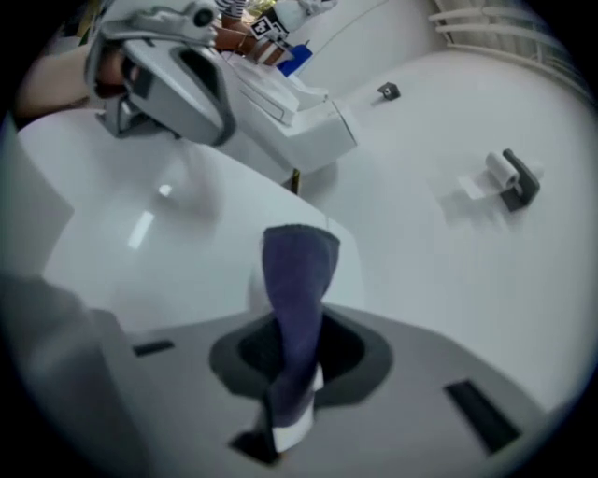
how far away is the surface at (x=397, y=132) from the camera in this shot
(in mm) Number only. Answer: 605
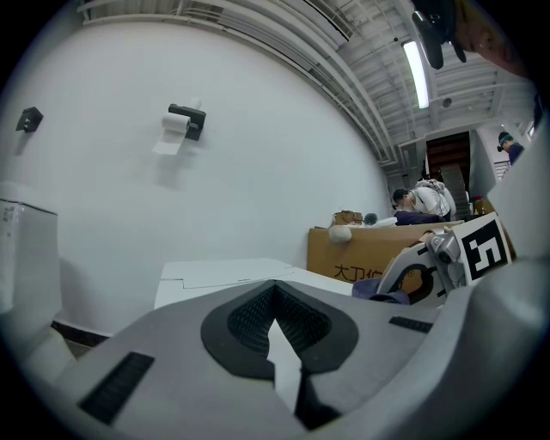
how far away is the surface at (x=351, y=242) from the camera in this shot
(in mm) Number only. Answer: 585
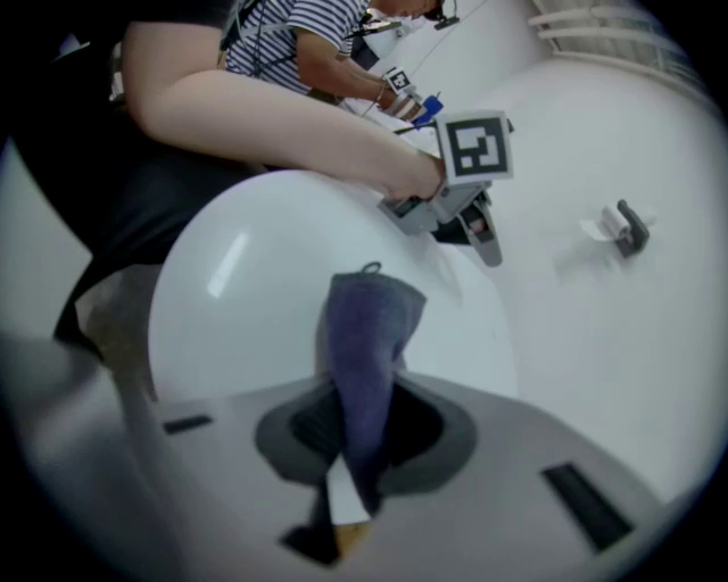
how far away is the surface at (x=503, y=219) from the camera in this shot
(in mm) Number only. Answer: 693
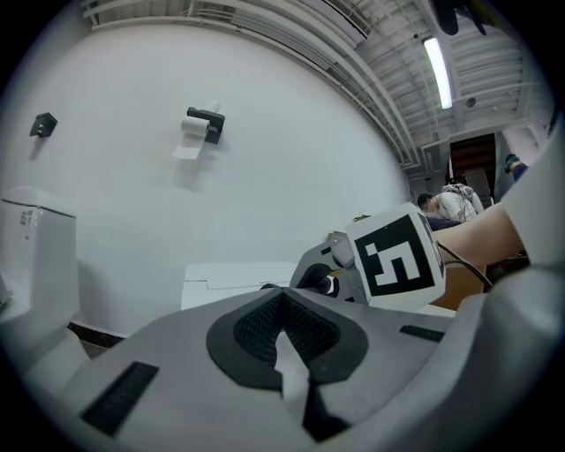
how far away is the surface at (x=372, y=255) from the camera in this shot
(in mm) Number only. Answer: 90
